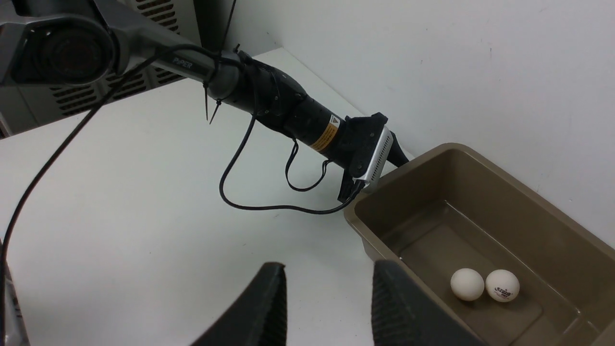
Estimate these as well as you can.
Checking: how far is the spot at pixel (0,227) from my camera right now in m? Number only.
0.630

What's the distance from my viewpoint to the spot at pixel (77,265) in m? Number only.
0.593

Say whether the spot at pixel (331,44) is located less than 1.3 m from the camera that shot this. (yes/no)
Yes.

